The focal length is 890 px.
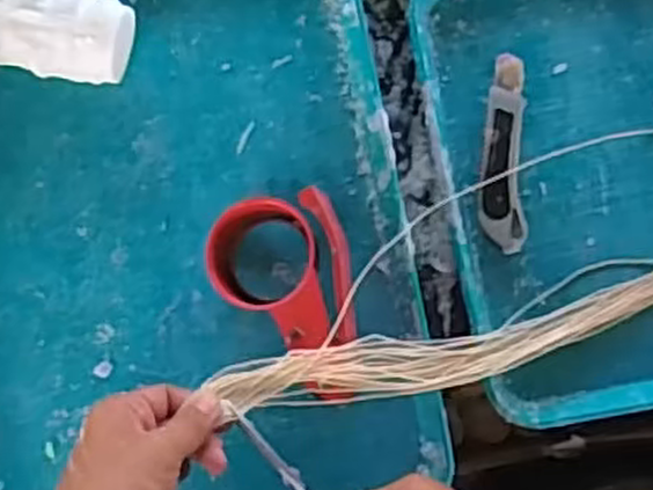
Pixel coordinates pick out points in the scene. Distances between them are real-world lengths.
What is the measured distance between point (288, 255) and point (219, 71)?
147 millimetres

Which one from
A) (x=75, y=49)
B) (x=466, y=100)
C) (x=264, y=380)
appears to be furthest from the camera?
(x=466, y=100)

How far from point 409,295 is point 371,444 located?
0.108 metres

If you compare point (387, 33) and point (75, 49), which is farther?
point (387, 33)

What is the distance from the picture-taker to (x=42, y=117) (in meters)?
0.647

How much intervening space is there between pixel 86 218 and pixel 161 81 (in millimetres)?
116

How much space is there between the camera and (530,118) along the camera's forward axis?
0.669m

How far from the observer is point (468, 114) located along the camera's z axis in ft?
2.186

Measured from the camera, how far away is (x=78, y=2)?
0.602 metres

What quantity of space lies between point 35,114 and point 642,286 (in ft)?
1.511

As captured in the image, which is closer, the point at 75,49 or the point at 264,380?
the point at 264,380

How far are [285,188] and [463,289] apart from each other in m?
0.148

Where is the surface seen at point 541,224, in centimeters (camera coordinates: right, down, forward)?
(15.8, -1.5, 65.7)

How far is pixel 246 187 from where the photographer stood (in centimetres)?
64.9

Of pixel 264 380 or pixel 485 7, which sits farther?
pixel 485 7

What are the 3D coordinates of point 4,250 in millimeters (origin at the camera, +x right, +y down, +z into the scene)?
(-234, 4, 637)

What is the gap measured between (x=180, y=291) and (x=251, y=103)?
148 millimetres

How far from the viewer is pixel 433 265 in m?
0.654

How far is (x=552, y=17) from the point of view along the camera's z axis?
0.673 metres

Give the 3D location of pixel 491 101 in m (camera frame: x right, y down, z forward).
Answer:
(0.121, -0.105, 0.653)

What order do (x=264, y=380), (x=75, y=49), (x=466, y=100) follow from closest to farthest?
(x=264, y=380), (x=75, y=49), (x=466, y=100)

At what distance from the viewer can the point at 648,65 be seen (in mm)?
673

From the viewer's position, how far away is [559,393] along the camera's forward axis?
64.4cm
